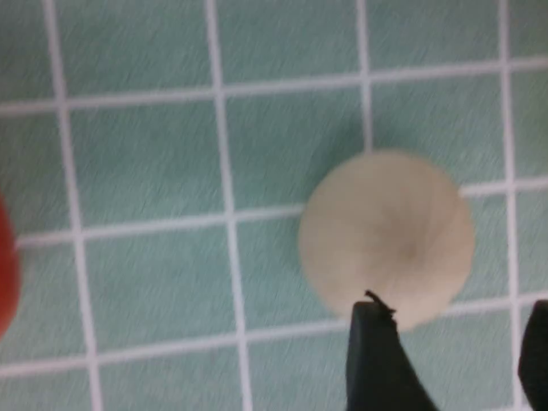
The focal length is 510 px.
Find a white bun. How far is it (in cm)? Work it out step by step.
Location: (387, 233)
Endpoints: (302, 217), (471, 258)
Size in pixels = sqrt((471 - 302)^2 + (258 - 217)^2) = 174 px
True size: about 4.8 cm
Depth = focal length * true size / size in pixels = 510 * 4.8 / 174 = 14.1 cm
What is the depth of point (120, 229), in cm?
16.4
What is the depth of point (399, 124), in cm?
17.1
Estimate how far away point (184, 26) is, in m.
0.161
